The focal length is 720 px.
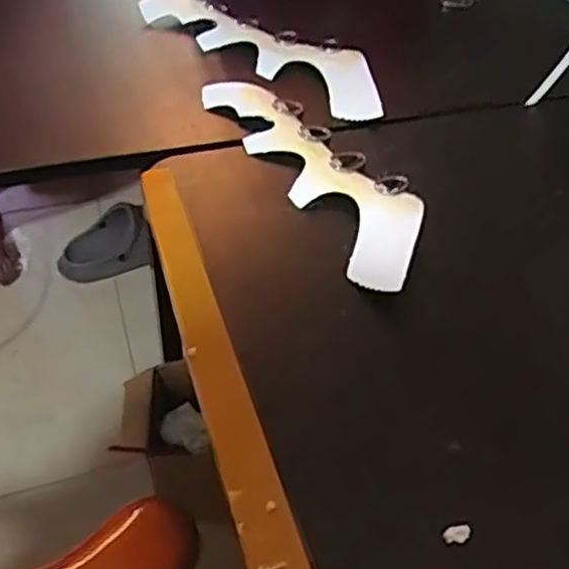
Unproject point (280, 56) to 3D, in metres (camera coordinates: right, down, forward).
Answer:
(-0.003, -0.194, 0.603)

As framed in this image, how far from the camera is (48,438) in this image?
1.179 m

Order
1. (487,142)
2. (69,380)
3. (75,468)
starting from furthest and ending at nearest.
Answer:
(69,380)
(75,468)
(487,142)

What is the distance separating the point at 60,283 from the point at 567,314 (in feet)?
3.649

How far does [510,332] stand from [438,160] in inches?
6.12

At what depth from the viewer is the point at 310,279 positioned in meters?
0.467

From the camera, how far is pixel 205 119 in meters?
0.555

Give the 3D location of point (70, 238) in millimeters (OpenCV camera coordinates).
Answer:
(-415, -90, 1405)

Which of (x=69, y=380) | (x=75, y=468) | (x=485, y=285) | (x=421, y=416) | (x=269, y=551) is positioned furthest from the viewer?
(x=69, y=380)

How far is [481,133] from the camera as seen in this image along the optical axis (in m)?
0.568

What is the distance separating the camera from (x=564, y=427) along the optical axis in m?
0.408

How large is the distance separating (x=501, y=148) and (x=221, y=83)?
0.750ft

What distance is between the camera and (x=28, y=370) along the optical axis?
126.7cm

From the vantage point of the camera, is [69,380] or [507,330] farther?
[69,380]

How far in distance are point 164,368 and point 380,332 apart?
0.707 m

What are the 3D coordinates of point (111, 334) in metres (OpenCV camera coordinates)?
(-0.311, 0.089, 1.305)

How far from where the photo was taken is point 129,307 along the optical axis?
1.336 meters

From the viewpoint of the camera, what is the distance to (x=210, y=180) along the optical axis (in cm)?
51.1

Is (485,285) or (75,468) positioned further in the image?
(75,468)

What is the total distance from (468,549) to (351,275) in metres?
0.178

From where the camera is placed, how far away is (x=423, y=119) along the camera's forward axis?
22.48 inches

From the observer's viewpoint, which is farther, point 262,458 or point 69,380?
point 69,380

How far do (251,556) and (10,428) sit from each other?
3.125ft
